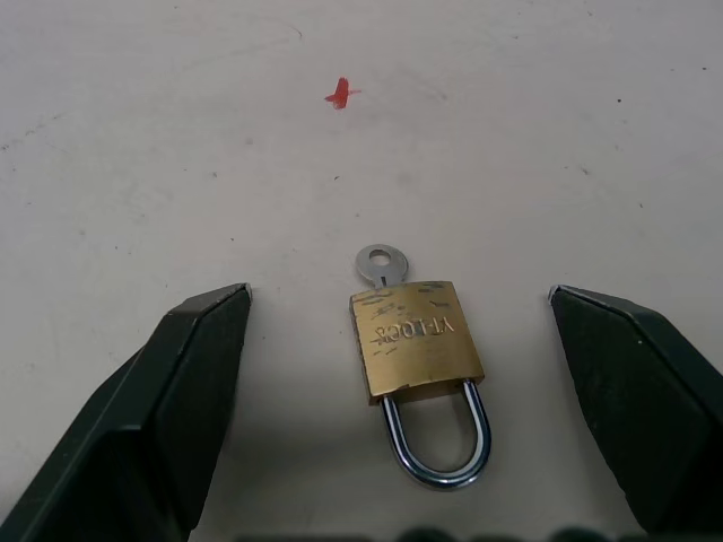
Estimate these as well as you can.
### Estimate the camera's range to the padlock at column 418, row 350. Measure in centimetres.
Its depth is about 8.9 centimetres.

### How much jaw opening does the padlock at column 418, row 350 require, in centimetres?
Around 2.3 centimetres across.

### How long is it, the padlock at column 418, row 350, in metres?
0.054 metres, roughly.

